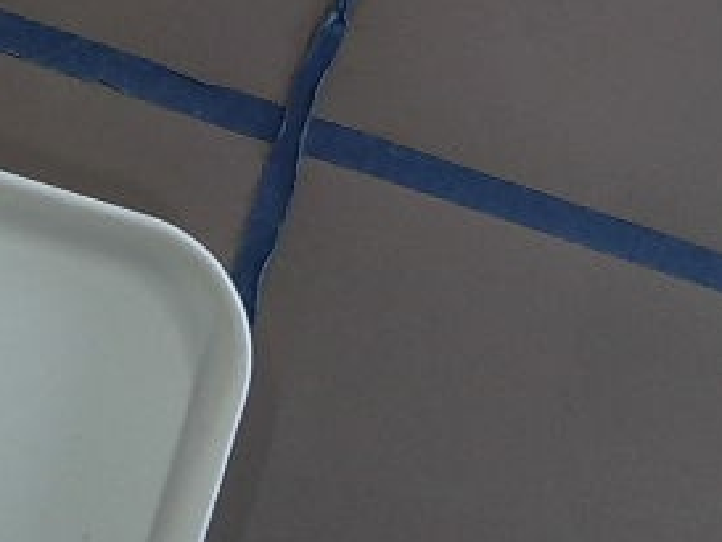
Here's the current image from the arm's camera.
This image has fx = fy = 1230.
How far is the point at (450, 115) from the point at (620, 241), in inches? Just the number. 2.2
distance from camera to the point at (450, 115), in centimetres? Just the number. 31.5
